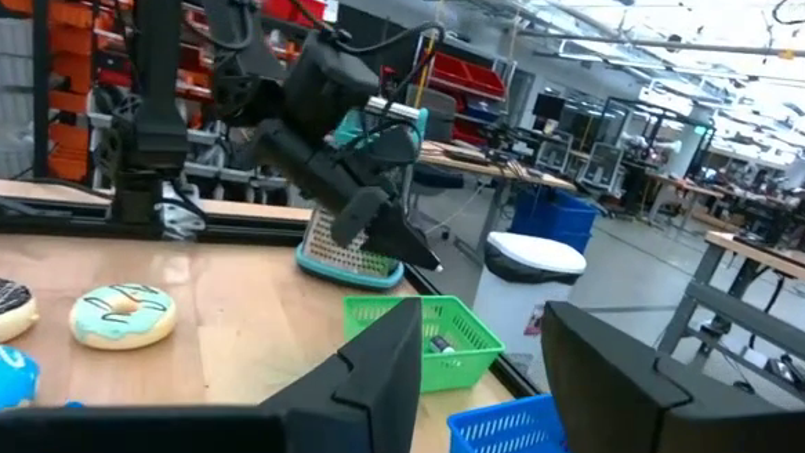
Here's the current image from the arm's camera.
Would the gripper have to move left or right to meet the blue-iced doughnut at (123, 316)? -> left
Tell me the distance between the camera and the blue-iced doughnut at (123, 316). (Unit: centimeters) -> ~39.3 cm
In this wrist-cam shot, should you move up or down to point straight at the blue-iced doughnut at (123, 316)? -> down
